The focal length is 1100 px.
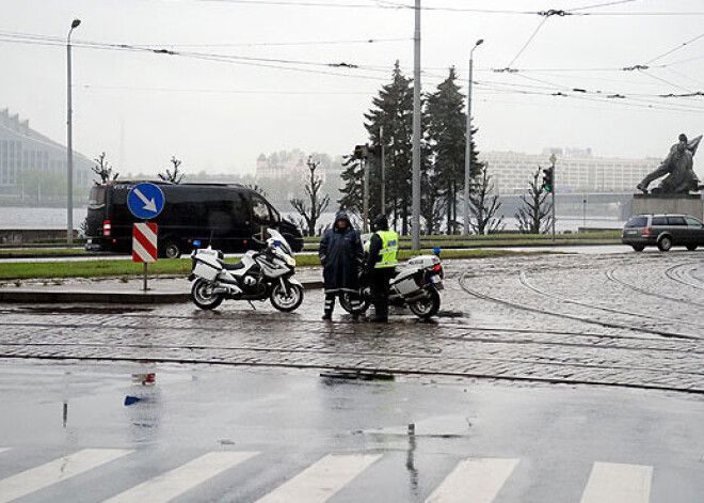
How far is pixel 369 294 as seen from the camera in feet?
53.4

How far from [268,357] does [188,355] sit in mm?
898

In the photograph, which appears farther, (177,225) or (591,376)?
(177,225)

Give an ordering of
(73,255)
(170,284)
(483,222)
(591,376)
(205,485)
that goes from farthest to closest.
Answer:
(483,222), (73,255), (170,284), (591,376), (205,485)

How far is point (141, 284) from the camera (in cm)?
2142

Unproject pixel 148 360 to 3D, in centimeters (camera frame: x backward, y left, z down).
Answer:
(-1149, 213, 114)

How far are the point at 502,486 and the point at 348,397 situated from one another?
3.10 metres

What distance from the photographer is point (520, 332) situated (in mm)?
14430

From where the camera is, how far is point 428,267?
1609 centimetres

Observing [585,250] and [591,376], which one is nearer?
[591,376]

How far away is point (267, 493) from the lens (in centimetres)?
584

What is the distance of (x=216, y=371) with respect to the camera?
35.4 feet

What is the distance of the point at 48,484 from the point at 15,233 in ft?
150

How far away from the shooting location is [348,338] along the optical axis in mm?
13703

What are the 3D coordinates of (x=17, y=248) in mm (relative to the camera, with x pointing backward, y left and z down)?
(-42938, 13108, -125)

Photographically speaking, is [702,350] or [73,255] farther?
[73,255]

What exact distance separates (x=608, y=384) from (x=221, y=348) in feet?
15.2

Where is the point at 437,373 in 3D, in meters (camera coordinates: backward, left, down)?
(-10.57, -0.83, 1.17)

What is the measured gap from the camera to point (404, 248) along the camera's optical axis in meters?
41.2

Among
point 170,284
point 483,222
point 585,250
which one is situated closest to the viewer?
point 170,284

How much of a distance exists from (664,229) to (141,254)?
1159 inches

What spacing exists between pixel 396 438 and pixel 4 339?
7.56 metres

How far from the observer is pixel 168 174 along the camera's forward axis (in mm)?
71000
